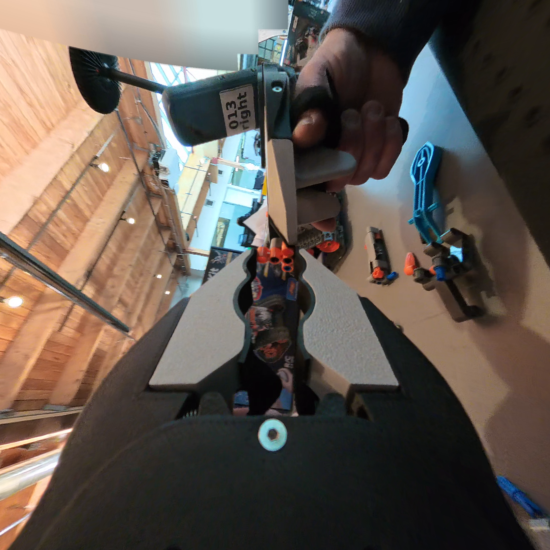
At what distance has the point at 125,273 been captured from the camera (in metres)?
4.588

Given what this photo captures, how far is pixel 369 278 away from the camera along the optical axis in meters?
0.237

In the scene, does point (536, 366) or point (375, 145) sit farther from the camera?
point (375, 145)

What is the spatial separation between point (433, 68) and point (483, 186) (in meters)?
0.165

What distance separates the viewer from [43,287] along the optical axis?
3.086 meters

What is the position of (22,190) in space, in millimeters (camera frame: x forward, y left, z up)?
(2358, 2583, 865)

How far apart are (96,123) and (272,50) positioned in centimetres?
292.1

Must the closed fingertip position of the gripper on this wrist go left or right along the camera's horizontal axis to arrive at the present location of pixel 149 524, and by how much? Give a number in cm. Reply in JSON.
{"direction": "left", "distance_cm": 2.1}

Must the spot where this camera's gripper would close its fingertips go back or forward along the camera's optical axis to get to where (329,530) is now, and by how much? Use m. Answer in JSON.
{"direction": "back", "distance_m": 0.114}

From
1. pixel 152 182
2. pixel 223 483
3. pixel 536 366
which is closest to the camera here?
pixel 223 483

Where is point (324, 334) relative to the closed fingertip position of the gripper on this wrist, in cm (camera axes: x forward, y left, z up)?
(-7.4, -1.6, -3.5)

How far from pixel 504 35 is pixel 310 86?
114 mm

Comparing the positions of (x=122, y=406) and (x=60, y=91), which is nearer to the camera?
(x=122, y=406)

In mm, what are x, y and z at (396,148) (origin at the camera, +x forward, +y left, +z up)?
(182, -96, 100)

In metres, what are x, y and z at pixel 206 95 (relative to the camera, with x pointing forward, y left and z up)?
(0.189, 0.056, 0.147)

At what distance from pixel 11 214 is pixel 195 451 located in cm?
340.5

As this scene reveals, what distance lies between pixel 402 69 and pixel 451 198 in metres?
0.120

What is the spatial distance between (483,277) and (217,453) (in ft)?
0.566

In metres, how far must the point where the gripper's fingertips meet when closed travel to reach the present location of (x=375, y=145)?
0.116

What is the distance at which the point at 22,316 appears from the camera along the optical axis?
2.856 m

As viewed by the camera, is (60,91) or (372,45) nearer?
(372,45)

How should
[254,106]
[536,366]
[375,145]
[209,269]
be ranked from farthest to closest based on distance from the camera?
[209,269], [254,106], [375,145], [536,366]

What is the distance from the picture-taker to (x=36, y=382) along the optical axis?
3.201m

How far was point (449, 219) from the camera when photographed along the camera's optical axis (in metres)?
0.174

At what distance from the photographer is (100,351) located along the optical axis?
443.2cm

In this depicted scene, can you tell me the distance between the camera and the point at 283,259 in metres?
0.143

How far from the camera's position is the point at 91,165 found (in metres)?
3.394
